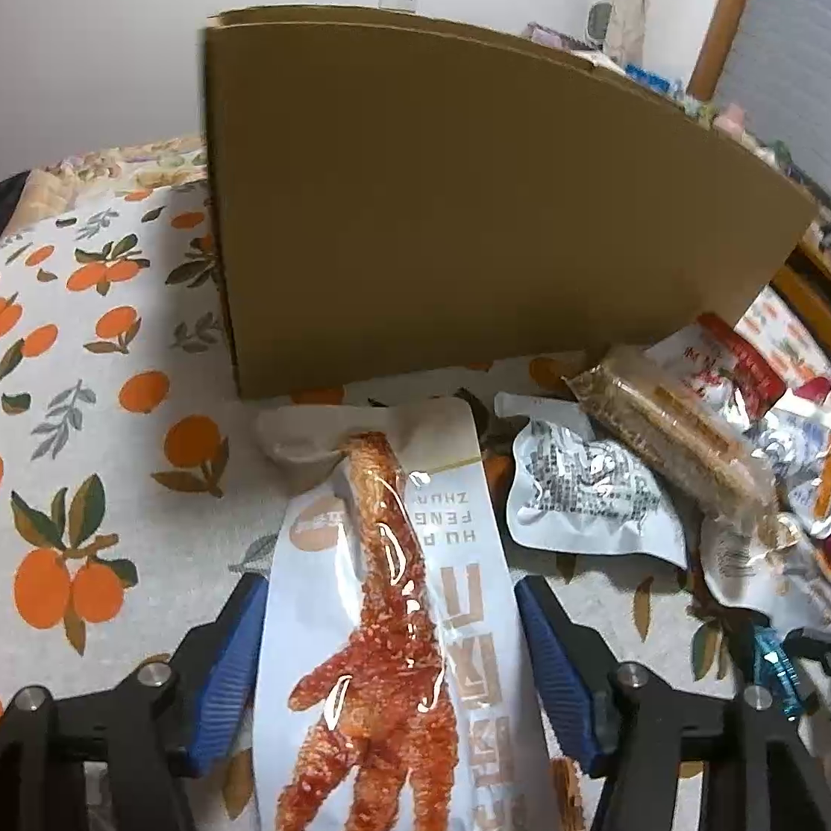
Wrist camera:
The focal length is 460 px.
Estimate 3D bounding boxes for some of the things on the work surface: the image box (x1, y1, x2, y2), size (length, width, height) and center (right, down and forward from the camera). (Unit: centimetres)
1. white snack packet: [494, 392, 687, 568], [7.2, 5.4, 1.9], [6.2, 2.3, 15.1] cm

